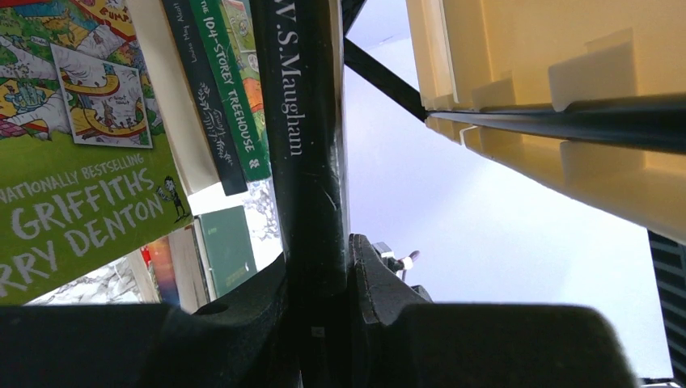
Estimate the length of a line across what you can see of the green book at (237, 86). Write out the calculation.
Real size ≈ 2.6 cm
Opposite edges: (219, 93), (252, 82)
Size in the image = sqrt((252 - 219)^2 + (93 - 82)^2) = 35 px
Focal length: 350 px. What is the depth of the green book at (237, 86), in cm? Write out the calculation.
Depth = focal length * real size / size in the image = 350 * 2.6 / 35 = 26.0 cm
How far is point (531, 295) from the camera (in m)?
0.933
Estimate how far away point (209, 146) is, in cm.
27.6
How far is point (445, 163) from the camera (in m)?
0.962
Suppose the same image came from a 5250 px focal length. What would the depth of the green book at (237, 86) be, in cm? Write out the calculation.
Depth = focal length * real size / size in the image = 5250 * 2.6 / 35 = 390.0 cm
